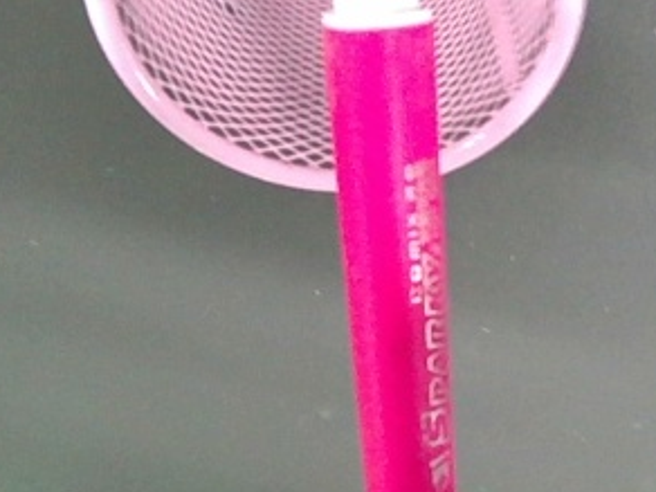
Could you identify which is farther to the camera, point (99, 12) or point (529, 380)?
point (529, 380)

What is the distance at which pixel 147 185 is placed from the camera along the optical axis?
1.027ft

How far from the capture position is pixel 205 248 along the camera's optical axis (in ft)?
1.095

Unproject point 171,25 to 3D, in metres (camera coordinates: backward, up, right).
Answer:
(-0.186, 0.045, -0.031)

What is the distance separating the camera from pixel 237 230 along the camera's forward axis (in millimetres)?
327

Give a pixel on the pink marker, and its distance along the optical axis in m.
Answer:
(394, 295), 0.120 m

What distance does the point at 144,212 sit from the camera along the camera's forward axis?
1.058ft

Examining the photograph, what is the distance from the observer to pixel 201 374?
0.388m

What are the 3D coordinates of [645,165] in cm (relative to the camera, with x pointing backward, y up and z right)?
(-30.1, 2.9, 11.4)

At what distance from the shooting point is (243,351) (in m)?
0.376

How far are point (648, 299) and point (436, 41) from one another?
19.3 centimetres

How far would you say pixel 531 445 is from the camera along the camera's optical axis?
1.406 ft

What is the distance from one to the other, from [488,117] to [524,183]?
134mm

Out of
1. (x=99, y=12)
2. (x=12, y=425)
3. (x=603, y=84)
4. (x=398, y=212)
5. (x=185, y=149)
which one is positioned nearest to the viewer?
(x=398, y=212)

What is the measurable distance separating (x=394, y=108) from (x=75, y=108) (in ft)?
0.664

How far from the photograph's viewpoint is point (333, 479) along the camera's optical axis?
17.66 inches

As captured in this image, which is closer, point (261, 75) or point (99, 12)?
point (99, 12)
